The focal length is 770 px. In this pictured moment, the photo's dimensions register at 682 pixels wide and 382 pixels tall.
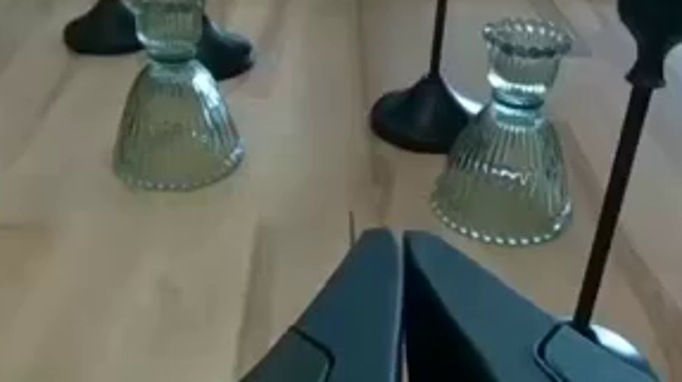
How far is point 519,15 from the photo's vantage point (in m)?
0.613

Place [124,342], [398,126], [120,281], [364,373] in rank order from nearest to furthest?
[364,373]
[124,342]
[120,281]
[398,126]

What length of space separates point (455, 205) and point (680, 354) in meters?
0.117

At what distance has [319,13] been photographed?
23.60 inches

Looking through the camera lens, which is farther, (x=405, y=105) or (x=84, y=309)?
(x=405, y=105)

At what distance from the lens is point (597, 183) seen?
40.4 cm

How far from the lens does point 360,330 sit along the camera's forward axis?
0.246 feet

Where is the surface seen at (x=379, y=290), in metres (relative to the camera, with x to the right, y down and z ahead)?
(0.004, 0.011, 0.085)

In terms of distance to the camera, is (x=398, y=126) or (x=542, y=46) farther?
(x=398, y=126)

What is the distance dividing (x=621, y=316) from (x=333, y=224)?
0.133 m

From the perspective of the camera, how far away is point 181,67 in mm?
378

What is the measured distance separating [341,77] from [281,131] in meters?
0.083

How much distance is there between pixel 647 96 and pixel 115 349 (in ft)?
0.682

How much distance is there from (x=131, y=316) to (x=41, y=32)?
32.2 centimetres

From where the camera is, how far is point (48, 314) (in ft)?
1.018

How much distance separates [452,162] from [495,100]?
41 millimetres

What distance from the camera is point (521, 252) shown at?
355mm

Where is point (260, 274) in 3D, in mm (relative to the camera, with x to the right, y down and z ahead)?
(-35, 35, 336)

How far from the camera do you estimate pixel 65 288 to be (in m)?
0.323

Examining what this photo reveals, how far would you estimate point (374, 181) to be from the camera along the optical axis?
1.310ft

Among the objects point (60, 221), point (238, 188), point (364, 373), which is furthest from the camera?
point (238, 188)

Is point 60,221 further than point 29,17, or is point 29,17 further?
point 29,17

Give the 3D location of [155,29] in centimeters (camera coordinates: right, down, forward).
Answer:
(-8.8, -7.7, 36.4)
